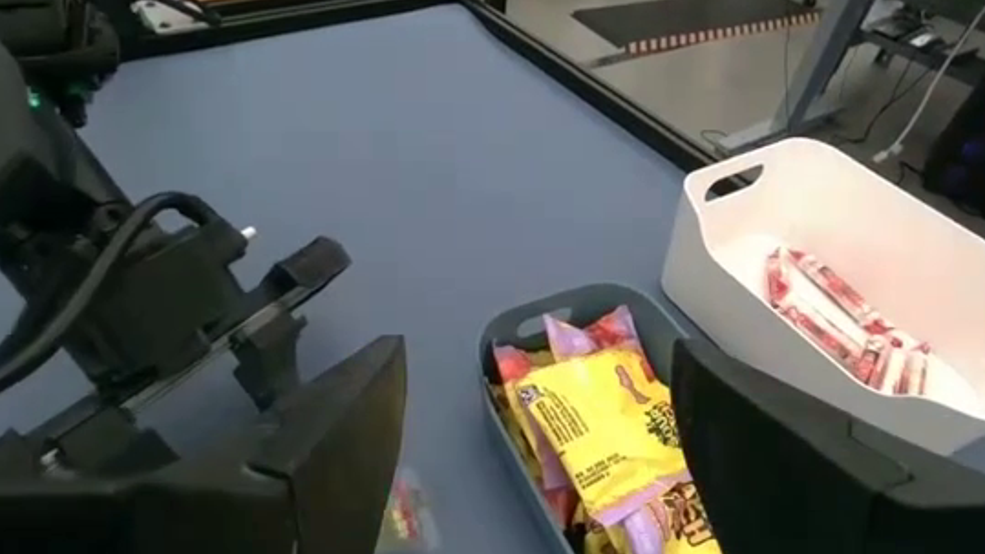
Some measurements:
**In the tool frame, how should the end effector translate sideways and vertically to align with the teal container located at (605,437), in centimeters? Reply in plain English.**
The sideways and vertical offset from the gripper's axis to the teal container located at (605,437) is 4.0 centimeters right and 11.0 centimeters down.

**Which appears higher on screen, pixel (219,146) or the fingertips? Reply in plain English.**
In the photo, pixel (219,146) appears higher than the fingertips.

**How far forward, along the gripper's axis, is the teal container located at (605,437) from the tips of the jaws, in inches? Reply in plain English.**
The forward offset of the teal container located at (605,437) from the gripper's fingertips along the gripper's pointing direction is 4.7 inches.

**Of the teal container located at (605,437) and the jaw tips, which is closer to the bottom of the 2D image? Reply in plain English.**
The teal container located at (605,437) is nearer the bottom of the 2D image than the jaw tips.

